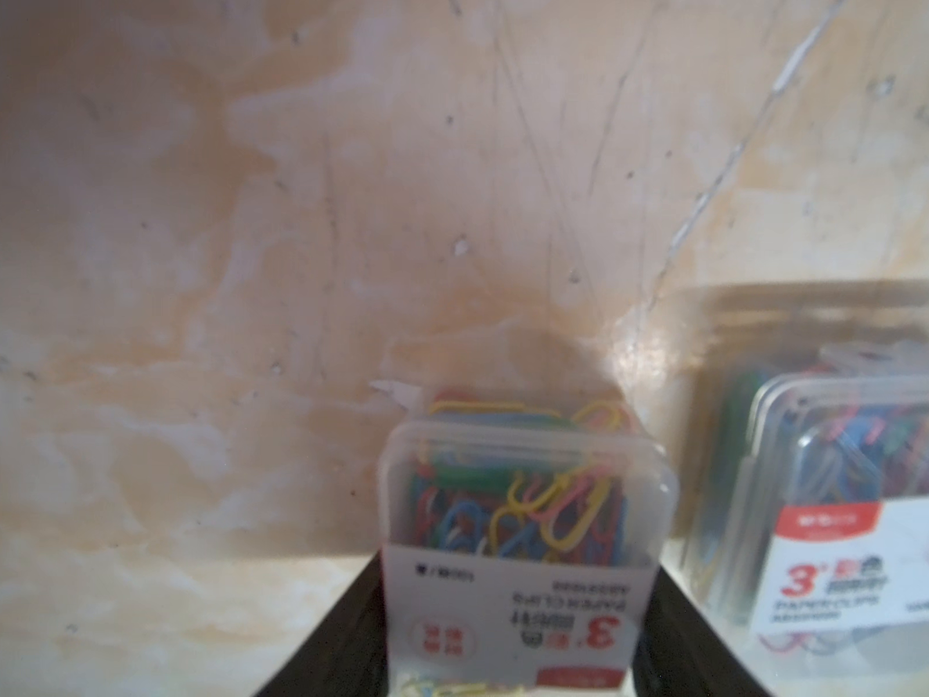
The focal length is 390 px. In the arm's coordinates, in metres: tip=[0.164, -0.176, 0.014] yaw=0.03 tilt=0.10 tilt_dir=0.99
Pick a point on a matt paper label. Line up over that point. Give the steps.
Matt paper label: at (478, 618)
Spot straight below the gripper: (510, 566)
Error right in the picture ≈ -0.007 m
Error up in the picture ≈ 0.009 m (as if seen from straight overhead; perspective puts the point's pixel below the landing spot)
Picture right, in the arm's axes = (cos(yaw), sin(yaw)) = (cos(0.03), sin(0.03)) = (1.000, 0.030)
Picture up, in the arm's axes = (-sin(yaw), cos(yaw)) = (-0.030, 1.000)
Move = error right × picture right + error up × picture up = -0.007 × (1.000, 0.030) + 0.009 × (-0.030, 1.000) = (-0.007, 0.009) m
Goal = tip + move = (0.164, -0.176) + (-0.007, 0.009) = (0.157, -0.167) m
Length of the move = √((-0.007)² + 0.009²) = 0.011 m
Lined up to begin with (within 0.02 m)? 0.011 < 0.02, so yes
